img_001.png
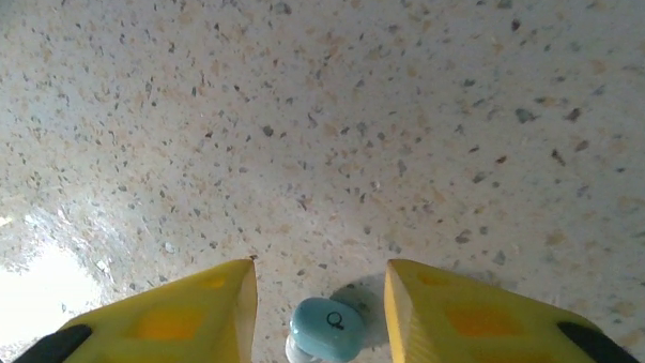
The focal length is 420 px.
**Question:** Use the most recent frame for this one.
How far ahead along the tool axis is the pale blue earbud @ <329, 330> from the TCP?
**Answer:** 0.010 m

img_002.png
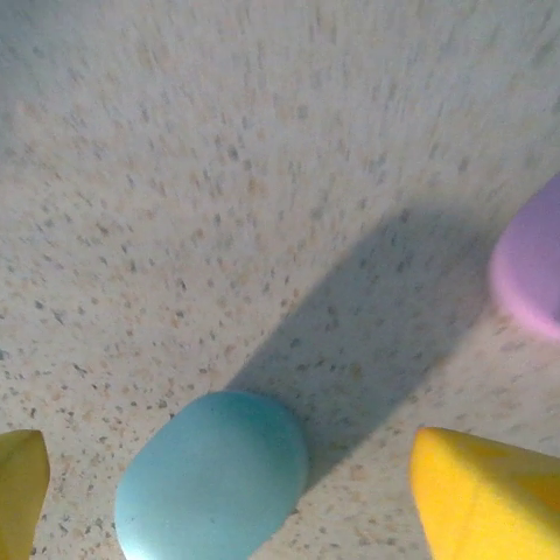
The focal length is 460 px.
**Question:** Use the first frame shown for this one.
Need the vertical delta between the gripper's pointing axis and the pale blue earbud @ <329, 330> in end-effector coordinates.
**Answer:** down: 0.029 m

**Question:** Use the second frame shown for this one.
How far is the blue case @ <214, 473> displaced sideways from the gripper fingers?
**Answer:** left: 0.003 m

